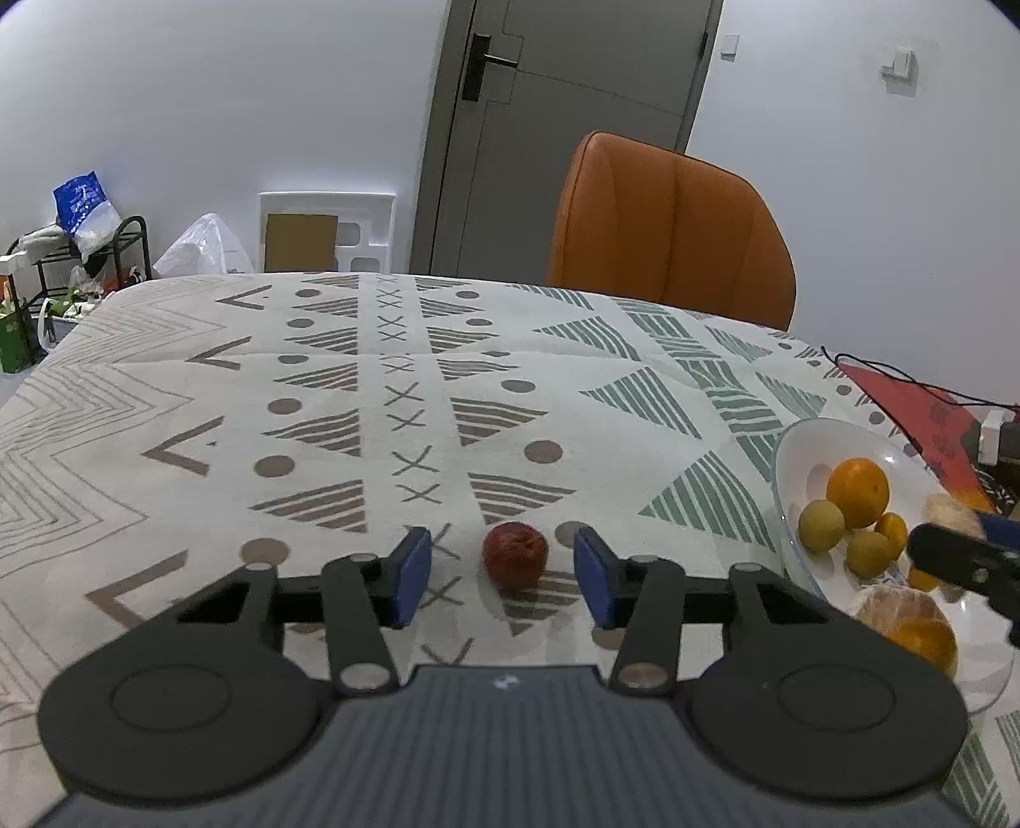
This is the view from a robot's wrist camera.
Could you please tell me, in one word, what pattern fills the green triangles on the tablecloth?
Stripes

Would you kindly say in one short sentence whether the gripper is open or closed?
The gripper is open.

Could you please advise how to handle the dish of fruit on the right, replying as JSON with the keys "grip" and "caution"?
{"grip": "Hold it by the rim and keep it level", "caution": "Move it slowly so the round fruit does not roll out"}

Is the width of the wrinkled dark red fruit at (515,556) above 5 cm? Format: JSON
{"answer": false}

